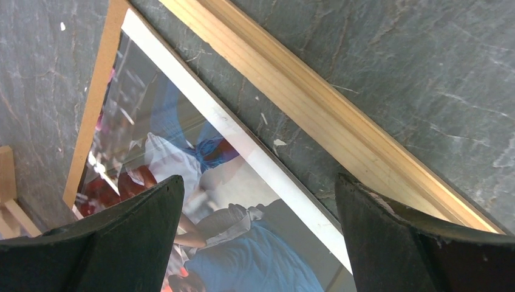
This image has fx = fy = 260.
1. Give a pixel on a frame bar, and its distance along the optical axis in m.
column 340, row 115, 0.135 metres
